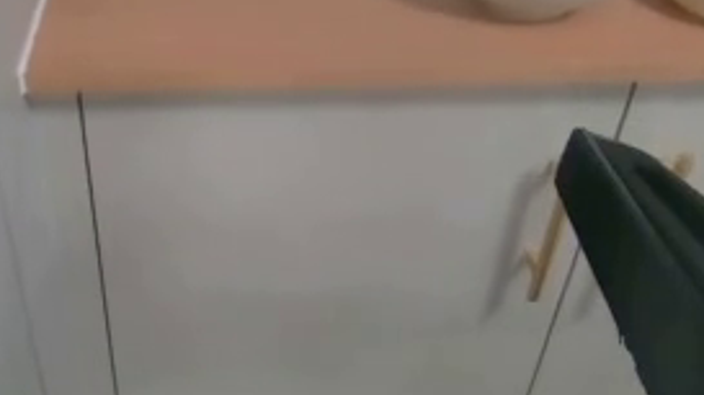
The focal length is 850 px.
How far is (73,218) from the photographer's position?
59.0 centimetres

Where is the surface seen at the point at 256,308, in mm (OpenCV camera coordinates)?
(-80, 92, 691)

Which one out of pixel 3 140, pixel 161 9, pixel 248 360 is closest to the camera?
pixel 3 140

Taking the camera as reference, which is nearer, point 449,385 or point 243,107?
point 243,107

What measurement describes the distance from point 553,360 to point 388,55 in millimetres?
382

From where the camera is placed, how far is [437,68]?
55.6 cm

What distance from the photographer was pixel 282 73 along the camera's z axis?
0.531 m

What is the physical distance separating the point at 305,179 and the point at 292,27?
11.1cm

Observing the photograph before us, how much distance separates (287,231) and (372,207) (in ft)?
0.216

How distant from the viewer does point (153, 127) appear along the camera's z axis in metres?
0.550

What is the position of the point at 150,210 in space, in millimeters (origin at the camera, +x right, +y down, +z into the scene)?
(-147, 10, 598)

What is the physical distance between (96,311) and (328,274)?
0.190 meters

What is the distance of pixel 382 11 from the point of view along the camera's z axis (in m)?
0.602

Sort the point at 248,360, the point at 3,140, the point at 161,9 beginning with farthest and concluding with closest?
the point at 248,360 > the point at 161,9 > the point at 3,140

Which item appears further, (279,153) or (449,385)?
(449,385)

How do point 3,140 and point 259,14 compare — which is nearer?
point 3,140

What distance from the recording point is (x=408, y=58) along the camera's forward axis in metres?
0.552

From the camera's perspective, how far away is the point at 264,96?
0.553m

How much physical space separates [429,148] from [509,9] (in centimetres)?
10.9

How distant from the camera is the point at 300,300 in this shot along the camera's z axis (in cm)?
69.7

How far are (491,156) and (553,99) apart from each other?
58 millimetres

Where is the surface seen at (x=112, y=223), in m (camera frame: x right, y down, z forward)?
(-0.176, 0.019, 0.598)

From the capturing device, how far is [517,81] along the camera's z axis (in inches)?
22.52
